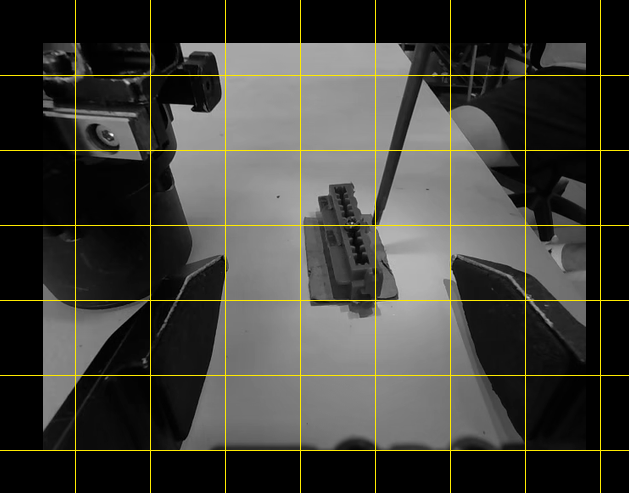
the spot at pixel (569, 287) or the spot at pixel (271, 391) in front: the spot at pixel (271, 391)
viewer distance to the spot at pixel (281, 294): 0.107 m
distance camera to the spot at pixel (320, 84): 0.237 m
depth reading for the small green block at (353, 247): 0.103 m
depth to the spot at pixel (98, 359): 0.060 m
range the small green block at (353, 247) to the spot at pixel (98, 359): 0.070 m
